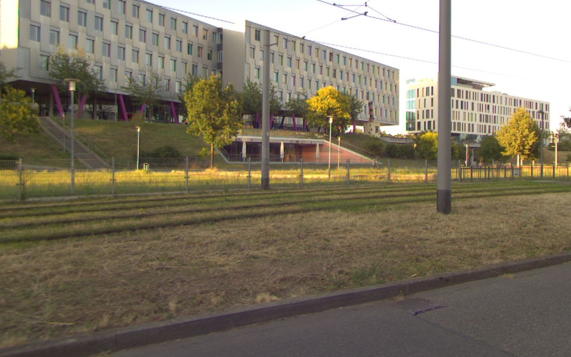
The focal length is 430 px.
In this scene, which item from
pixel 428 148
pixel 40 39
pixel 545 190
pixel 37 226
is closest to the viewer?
pixel 37 226

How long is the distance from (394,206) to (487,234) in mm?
3415

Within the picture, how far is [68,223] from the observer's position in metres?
8.08

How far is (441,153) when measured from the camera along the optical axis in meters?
10.5

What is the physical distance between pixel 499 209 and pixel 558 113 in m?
6.61

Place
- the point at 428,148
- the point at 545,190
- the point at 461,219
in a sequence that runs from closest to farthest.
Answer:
the point at 461,219 → the point at 545,190 → the point at 428,148

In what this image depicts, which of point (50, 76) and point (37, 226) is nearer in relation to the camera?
point (37, 226)

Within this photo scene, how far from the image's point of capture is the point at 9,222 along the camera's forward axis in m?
8.22

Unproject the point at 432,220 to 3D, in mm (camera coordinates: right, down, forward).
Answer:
(3035, 814, 8895)

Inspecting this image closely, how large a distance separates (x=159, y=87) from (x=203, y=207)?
5987 cm

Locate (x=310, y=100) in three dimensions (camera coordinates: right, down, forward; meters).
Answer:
(4.53, -13.24, 75.17)

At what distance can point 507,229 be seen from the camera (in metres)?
8.13

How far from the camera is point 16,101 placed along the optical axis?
4544 cm

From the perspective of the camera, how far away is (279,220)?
336 inches

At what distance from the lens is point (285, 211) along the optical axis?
981 centimetres

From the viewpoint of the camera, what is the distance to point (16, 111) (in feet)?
149

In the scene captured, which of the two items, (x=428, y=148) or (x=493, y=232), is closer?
(x=493, y=232)

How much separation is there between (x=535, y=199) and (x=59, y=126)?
178 ft

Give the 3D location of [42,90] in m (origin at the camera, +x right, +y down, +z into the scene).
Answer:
(-40.71, -14.23, 71.31)

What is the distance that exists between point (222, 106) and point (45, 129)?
84.7 ft

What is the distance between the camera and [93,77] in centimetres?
5965

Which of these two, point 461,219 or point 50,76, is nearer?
point 461,219

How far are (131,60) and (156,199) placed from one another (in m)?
66.5
